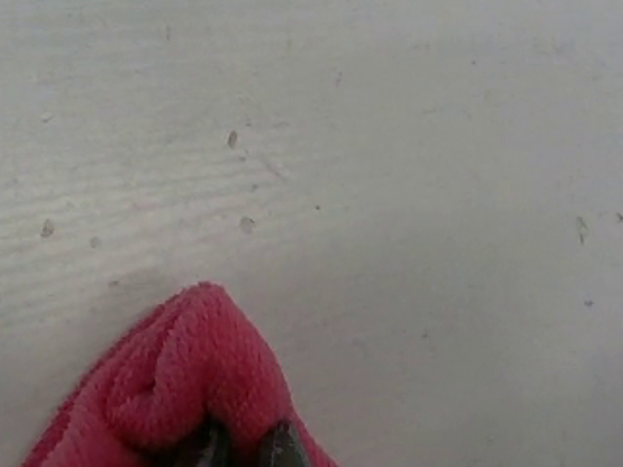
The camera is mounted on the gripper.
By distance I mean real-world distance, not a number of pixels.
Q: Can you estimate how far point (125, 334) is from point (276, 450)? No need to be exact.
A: About 43 millimetres.
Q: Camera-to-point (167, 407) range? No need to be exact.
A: About 131 millimetres.
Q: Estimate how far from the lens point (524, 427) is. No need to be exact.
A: About 190 millimetres.
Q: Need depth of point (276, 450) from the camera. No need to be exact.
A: About 121 millimetres.
